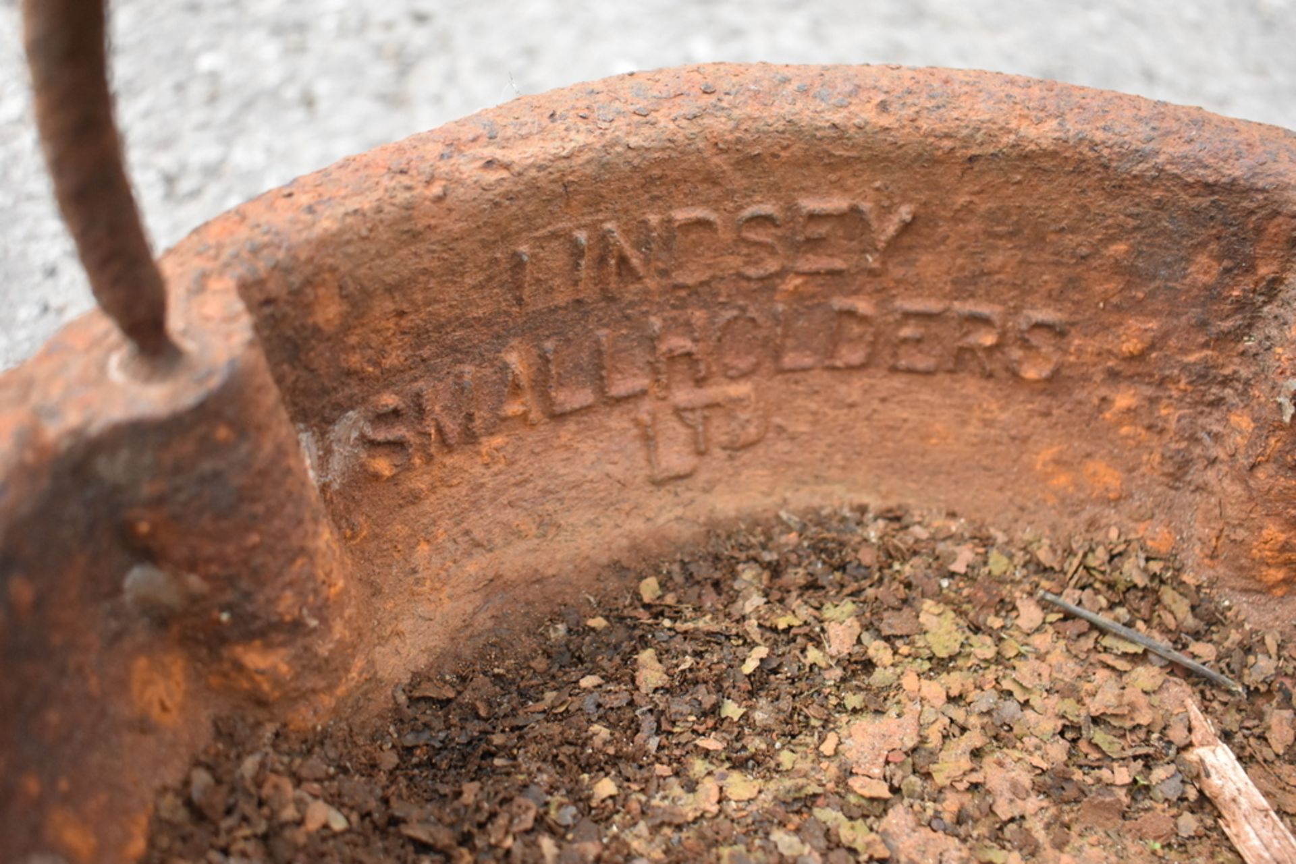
Can u tell how long the small wood stick at column 1143, row 643 is -> 42 millimeters.
Quick one: depth of the small wood stick at column 1143, row 643? -> 340 millimeters.
